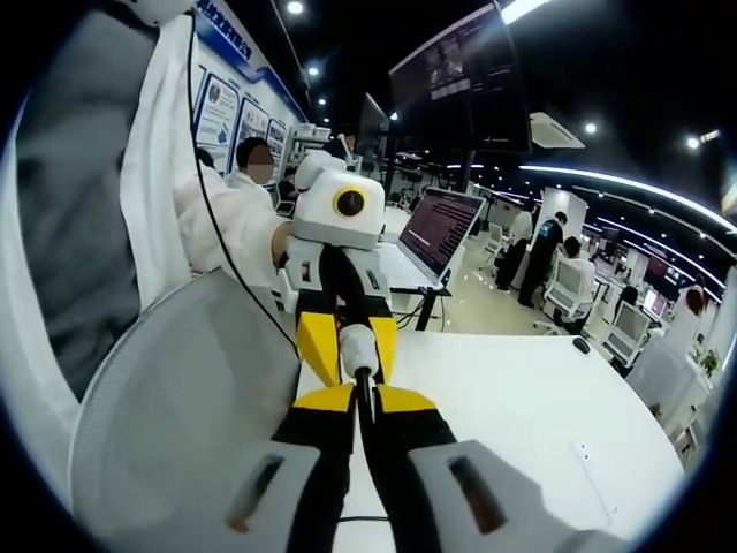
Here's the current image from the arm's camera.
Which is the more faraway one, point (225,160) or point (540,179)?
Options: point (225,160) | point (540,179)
point (540,179)
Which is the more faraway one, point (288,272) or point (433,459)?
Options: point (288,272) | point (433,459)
point (288,272)
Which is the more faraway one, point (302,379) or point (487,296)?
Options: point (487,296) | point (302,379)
point (487,296)
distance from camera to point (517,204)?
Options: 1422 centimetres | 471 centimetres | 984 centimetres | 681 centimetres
471 centimetres
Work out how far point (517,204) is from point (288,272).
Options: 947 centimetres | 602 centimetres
602 centimetres
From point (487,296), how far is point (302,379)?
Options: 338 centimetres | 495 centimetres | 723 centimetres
338 centimetres
